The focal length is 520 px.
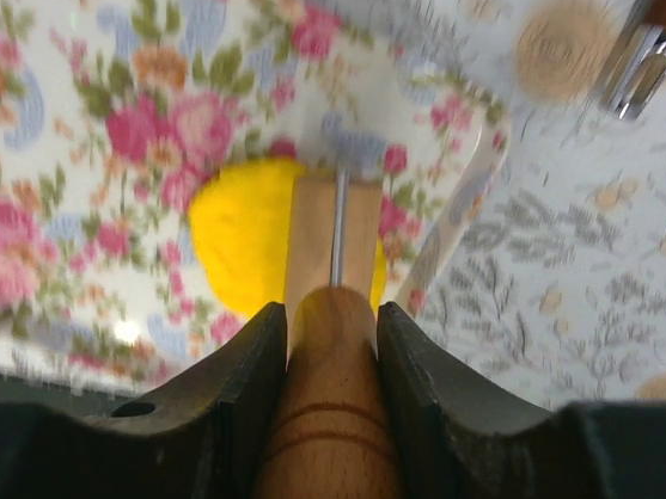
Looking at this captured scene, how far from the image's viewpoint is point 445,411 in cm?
7.2

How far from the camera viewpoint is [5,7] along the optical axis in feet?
0.700

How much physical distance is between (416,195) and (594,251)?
0.101 m

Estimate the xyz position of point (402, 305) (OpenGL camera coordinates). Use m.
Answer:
(0.037, -0.030, -0.276)

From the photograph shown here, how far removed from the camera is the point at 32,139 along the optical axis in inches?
9.25

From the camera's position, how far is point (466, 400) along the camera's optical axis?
0.079m

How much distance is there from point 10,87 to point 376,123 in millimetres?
163

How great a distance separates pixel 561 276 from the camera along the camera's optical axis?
0.273 m

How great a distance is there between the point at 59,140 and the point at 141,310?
94mm

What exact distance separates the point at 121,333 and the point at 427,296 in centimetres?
16.6

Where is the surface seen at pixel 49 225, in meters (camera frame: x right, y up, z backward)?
(-0.139, 0.012, -0.252)

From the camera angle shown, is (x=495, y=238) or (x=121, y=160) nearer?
(x=121, y=160)

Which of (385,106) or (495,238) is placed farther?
(495,238)

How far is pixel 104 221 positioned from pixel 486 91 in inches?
7.51

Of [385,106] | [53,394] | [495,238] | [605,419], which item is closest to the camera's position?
[605,419]

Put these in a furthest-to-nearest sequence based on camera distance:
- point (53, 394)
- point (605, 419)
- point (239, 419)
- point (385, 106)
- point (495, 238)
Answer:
point (53, 394) → point (495, 238) → point (385, 106) → point (239, 419) → point (605, 419)

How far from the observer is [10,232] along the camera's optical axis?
0.253 metres

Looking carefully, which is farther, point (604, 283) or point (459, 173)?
point (604, 283)

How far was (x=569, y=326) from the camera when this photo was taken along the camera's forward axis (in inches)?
11.26

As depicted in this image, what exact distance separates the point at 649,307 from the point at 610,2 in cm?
16.1

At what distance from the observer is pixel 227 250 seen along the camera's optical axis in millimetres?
238

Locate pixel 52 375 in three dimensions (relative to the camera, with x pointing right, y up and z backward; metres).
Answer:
(-0.160, -0.072, -0.292)

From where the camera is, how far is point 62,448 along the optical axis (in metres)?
0.033
